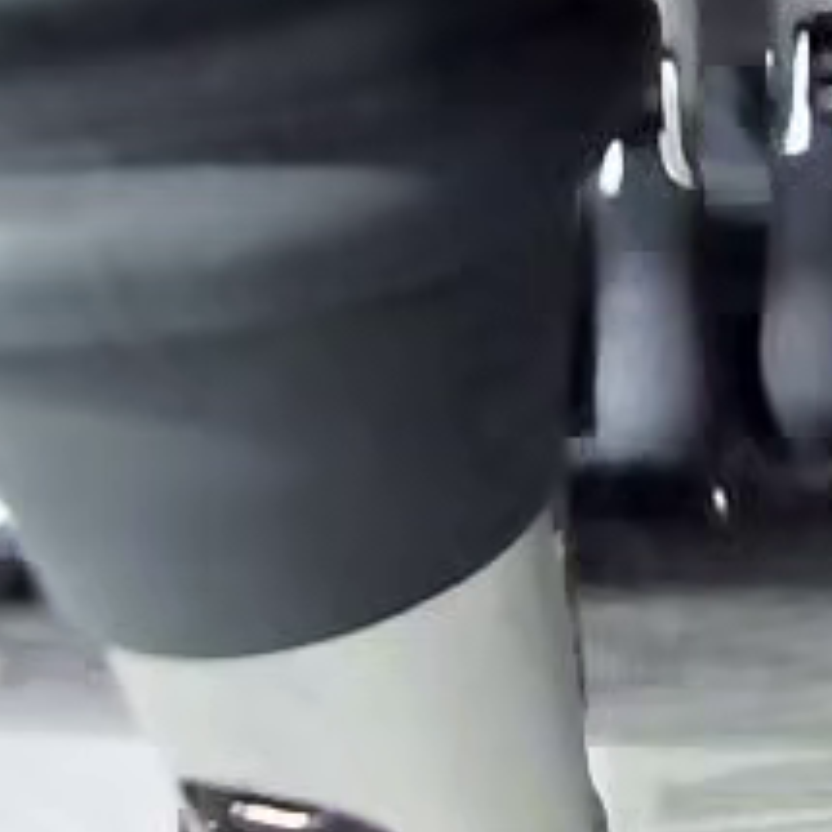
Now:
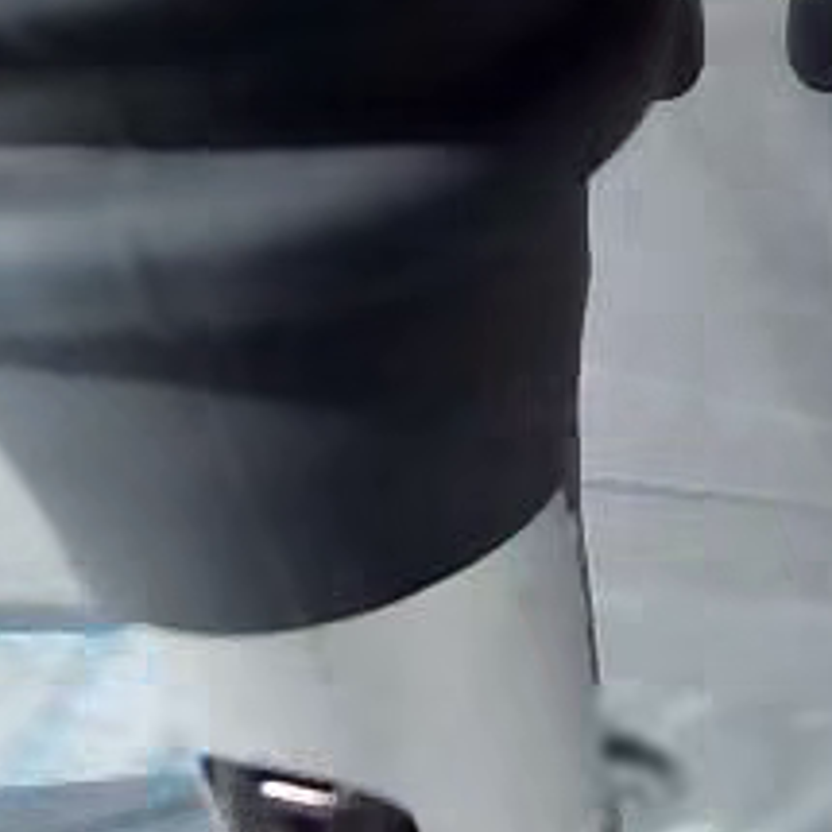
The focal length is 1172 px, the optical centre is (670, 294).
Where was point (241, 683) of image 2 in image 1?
on the gripper
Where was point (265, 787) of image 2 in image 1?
on the gripper
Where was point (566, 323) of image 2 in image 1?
on the gripper
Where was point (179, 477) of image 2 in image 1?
on the gripper
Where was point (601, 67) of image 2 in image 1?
on the gripper
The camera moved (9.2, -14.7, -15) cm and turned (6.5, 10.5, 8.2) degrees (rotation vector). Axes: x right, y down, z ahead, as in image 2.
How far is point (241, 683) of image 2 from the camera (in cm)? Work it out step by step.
In image 1: it moves with the camera, so can't triangulate
Depth ~ 6.2 cm
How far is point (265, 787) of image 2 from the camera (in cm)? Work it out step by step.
In image 1: it moves with the camera, so can't triangulate
Depth ~ 6.4 cm
